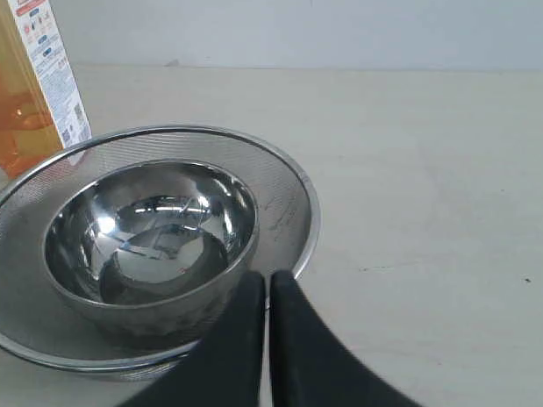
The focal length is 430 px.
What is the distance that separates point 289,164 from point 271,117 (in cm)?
23.9

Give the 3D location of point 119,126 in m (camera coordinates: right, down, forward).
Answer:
(-0.187, -0.095, 0.534)

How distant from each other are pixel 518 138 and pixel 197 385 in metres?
0.516

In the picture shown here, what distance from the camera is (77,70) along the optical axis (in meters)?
0.675

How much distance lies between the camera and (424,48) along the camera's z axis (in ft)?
1.981

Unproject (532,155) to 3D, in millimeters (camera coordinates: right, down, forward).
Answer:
(275, -50, 457)

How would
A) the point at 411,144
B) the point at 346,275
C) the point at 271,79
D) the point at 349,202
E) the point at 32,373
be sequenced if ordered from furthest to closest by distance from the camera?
the point at 271,79 > the point at 411,144 > the point at 349,202 > the point at 346,275 > the point at 32,373

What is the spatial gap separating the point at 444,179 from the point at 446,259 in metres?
0.111

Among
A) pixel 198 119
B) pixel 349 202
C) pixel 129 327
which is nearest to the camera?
pixel 129 327

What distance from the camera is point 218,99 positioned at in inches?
22.97

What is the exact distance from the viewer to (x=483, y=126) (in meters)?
0.506

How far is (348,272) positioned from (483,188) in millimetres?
176

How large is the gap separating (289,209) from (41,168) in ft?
0.633

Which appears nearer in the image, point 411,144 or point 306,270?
point 306,270

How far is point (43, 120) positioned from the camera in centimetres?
32.9

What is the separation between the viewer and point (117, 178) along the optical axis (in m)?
0.331

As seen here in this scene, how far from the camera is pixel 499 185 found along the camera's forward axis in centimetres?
41.9

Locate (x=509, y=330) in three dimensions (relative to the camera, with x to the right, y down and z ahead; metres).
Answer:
(0.160, 0.085, 0.297)

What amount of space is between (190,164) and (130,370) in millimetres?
163

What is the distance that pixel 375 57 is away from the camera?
0.622m

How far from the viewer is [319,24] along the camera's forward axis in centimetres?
60.2

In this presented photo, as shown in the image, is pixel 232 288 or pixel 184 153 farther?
pixel 184 153
